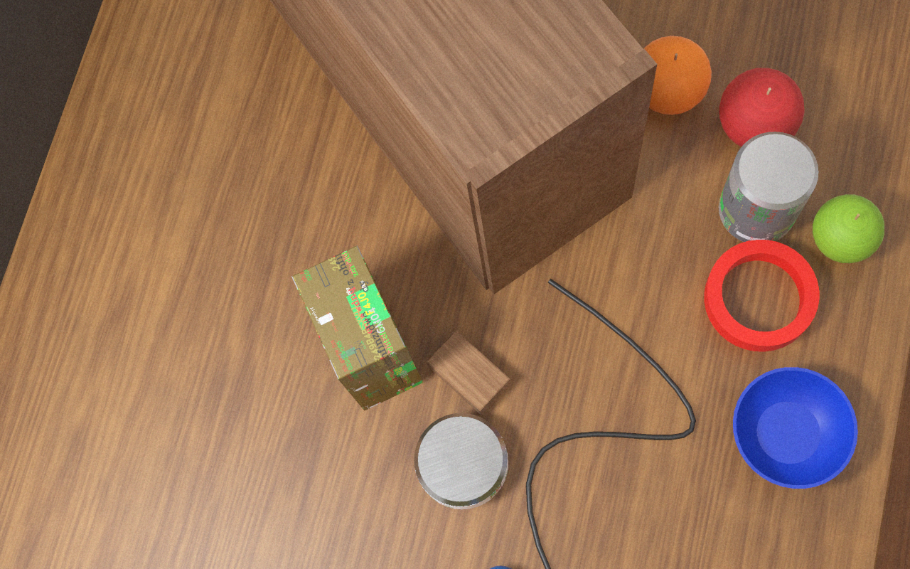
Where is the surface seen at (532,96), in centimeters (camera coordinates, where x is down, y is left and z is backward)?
(-14.1, -5.8, -92.3)

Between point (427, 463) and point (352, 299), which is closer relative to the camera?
point (352, 299)

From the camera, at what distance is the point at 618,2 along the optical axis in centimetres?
126.3

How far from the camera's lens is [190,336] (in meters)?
1.199

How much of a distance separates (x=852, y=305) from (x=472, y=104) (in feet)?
1.505

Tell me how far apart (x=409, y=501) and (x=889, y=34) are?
2.180 feet

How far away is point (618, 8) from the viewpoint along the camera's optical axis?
126.1cm

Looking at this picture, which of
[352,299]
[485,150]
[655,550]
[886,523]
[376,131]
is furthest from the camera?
[886,523]

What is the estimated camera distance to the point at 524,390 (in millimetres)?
1160

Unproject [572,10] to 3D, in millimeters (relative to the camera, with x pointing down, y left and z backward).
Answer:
(-210, -90, -939)

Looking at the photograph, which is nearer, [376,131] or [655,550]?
[655,550]

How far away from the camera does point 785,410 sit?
3.715 ft

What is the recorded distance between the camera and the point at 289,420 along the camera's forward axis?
1.169 meters

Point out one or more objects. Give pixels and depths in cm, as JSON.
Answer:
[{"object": "bowl", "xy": [795, 427], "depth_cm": 112.8}]

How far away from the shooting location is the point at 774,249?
3.787 ft

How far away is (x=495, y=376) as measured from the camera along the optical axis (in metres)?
1.138

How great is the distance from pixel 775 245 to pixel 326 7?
478 millimetres

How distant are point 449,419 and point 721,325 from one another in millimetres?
266
